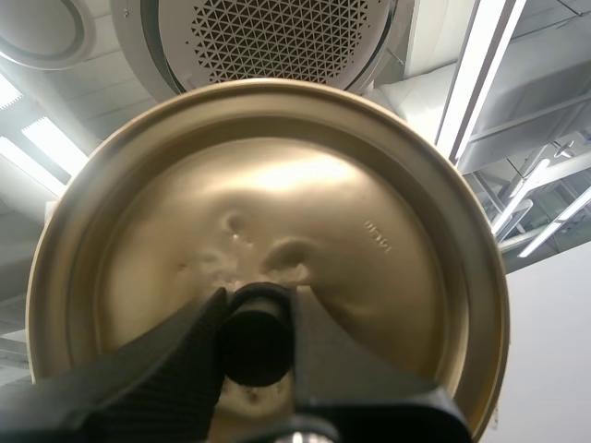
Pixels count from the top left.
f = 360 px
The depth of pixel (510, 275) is fifty-eight centimetres.
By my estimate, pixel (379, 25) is forty-one centimetres from the camera.
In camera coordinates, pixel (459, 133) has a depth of two hundred sixteen centimetres.
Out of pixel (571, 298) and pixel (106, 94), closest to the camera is pixel (571, 298).
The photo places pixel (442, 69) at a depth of two hundred forty-nine centimetres.
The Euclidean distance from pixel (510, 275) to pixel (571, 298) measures nine centimetres.
